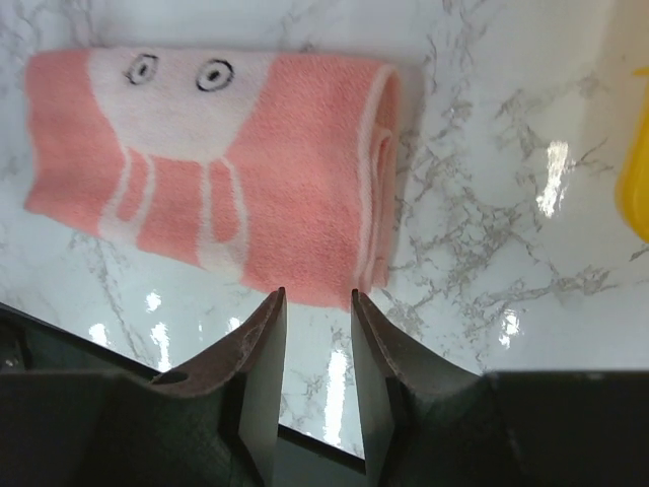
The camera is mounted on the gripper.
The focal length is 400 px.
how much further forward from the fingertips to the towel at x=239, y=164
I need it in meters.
0.09 meters.
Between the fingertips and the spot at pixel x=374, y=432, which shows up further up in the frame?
The fingertips.
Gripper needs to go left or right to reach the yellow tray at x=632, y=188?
Right.
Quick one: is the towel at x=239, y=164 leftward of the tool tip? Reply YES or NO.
YES.
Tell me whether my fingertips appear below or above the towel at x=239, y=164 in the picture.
Below.
